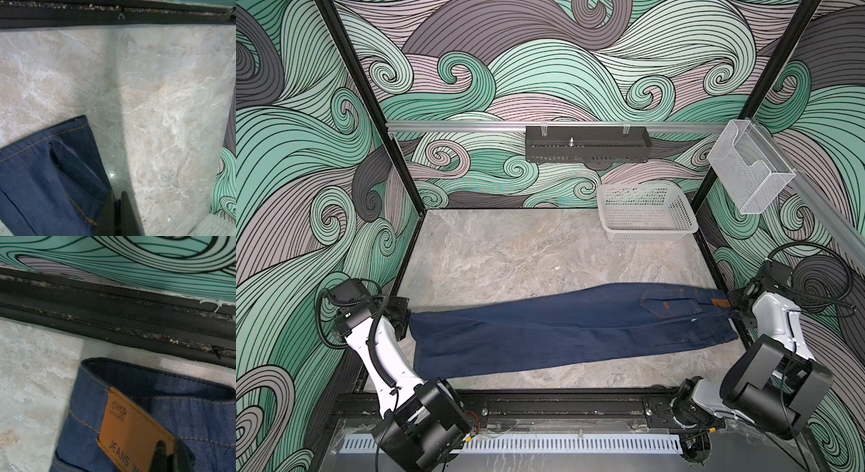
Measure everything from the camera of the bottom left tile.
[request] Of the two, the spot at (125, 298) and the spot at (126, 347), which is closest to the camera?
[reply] the spot at (126, 347)
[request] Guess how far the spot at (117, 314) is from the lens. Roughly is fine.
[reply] 10 inches
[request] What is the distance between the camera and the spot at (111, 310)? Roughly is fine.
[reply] 10 inches
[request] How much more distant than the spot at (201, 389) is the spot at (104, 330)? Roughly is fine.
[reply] 3 inches
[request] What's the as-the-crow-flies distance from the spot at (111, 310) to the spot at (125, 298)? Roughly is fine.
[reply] 1 inch
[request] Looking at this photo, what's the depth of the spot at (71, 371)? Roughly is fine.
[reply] 10 inches
